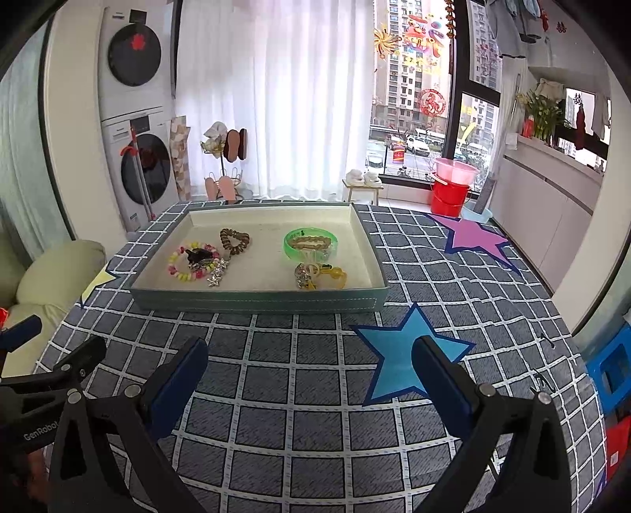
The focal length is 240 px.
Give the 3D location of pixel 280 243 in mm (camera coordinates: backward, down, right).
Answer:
(-347, -37, -40)

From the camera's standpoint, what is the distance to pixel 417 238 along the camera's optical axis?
372mm

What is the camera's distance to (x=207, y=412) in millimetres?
158

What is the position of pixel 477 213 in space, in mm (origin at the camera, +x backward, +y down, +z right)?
(-1644, -473, 1421)

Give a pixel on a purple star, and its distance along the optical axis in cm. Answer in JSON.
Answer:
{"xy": [473, 237], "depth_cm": 38.6}

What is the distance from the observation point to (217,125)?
1479 mm

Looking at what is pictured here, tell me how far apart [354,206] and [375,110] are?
1.665 m

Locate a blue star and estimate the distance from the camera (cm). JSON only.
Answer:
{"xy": [402, 363], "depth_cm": 19.9}

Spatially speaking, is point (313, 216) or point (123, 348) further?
point (313, 216)

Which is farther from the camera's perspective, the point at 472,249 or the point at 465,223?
the point at 465,223

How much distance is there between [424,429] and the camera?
0.146 m

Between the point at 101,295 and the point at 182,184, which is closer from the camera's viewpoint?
the point at 101,295

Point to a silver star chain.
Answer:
[217, 274]

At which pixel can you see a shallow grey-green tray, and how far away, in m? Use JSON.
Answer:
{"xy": [256, 304], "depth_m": 0.235}

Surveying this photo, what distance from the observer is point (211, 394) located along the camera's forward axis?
17.2 centimetres

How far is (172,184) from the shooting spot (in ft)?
5.124

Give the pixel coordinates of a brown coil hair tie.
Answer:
(234, 240)

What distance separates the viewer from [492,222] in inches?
64.17

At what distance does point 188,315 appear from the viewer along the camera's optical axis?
241 mm

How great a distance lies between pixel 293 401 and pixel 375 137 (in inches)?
77.53

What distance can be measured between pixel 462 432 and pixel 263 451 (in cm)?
14.3

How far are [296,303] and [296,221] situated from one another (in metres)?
0.196

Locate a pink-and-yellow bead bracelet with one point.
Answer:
(178, 268)
